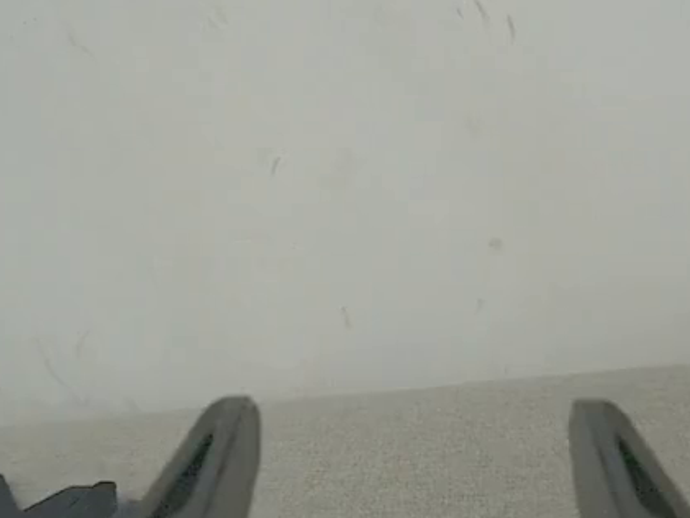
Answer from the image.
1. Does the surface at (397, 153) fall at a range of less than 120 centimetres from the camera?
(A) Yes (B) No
A
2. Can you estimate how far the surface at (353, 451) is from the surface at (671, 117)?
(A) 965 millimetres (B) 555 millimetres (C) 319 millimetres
C
